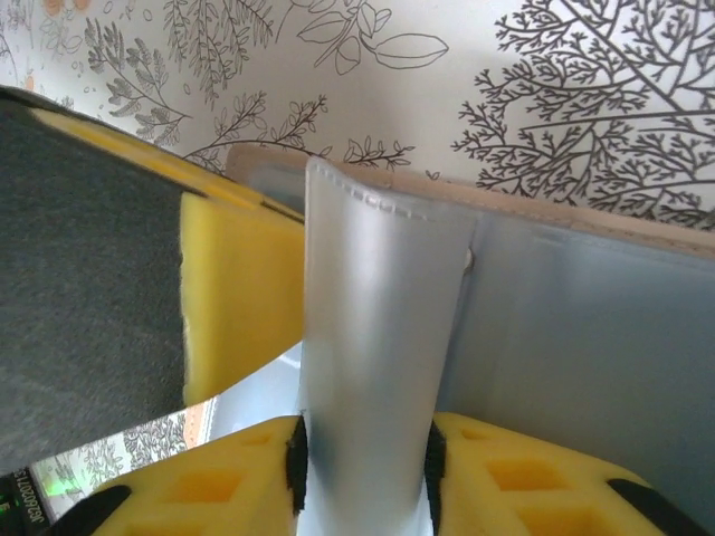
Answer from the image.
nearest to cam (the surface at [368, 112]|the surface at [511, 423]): The surface at [511, 423].
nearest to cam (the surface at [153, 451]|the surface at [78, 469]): The surface at [153, 451].
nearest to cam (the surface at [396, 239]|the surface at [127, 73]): The surface at [396, 239].
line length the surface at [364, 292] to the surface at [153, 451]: 158 millimeters.
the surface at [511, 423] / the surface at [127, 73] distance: 204 millimeters.
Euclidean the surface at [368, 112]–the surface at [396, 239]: 57 millimeters.
